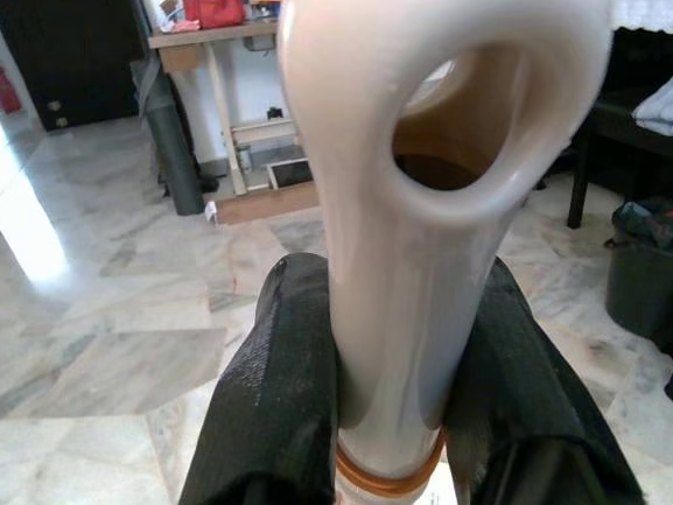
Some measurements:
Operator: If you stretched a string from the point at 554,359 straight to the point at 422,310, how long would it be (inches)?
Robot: Best guess: 0.9 in.
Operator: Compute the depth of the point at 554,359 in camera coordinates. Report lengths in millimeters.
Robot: 66 mm or so.
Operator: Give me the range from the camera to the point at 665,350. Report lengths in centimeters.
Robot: It's about 111.3 cm away.
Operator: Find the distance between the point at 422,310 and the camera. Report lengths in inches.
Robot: 2.4 in, roughly.
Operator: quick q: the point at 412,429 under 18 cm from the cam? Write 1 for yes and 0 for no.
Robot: 1
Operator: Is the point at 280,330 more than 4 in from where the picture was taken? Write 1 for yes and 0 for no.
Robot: 0
